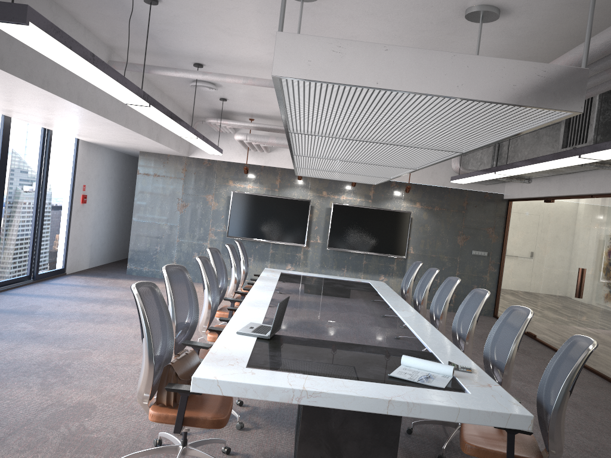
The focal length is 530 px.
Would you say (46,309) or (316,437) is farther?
(46,309)

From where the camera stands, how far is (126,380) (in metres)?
4.82

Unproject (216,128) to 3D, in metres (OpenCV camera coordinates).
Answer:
(-1.71, -1.95, 10.24)

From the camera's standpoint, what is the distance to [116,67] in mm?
6160

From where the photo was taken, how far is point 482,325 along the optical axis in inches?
386

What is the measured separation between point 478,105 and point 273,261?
8.60 metres

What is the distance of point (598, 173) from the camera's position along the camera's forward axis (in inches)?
291

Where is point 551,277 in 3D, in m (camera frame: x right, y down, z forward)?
(4.03, 0.80, 8.69)

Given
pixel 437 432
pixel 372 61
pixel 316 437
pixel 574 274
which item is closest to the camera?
pixel 372 61

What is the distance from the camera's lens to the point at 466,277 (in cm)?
1089

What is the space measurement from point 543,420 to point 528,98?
2079 millimetres

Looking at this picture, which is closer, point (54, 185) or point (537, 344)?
point (537, 344)

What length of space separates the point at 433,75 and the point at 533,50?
2.88 metres

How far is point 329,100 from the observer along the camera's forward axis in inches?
109

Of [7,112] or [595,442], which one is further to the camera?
[7,112]

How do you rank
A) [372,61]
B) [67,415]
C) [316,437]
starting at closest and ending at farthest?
[372,61] < [316,437] < [67,415]

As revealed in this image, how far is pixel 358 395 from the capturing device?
2923mm

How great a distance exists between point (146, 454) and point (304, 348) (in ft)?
4.03

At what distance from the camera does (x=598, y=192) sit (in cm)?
736

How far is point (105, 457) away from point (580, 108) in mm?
3377

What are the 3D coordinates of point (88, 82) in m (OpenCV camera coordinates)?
(-2.34, -1.58, 5.69)

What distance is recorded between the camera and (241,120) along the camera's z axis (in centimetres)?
1041

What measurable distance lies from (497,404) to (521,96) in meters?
1.76
